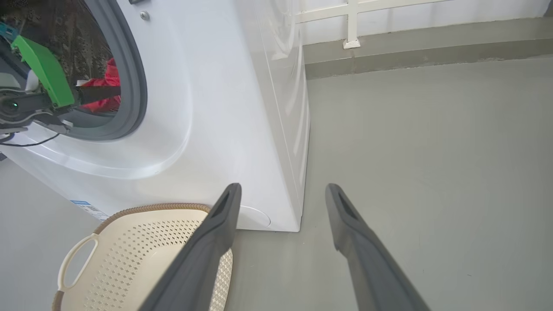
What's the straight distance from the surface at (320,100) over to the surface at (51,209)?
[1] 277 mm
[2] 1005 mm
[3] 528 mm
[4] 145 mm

[2] 1005 mm

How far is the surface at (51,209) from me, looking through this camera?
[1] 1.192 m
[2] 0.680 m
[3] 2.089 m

[2] 0.680 m

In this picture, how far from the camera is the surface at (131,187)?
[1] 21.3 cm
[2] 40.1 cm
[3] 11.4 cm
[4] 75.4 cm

[2] 40.1 cm

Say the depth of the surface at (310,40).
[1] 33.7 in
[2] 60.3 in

[1] 33.7 in

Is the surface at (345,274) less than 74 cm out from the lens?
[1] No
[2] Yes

[2] Yes

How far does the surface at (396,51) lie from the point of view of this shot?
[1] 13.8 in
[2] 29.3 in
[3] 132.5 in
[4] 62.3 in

[2] 29.3 in

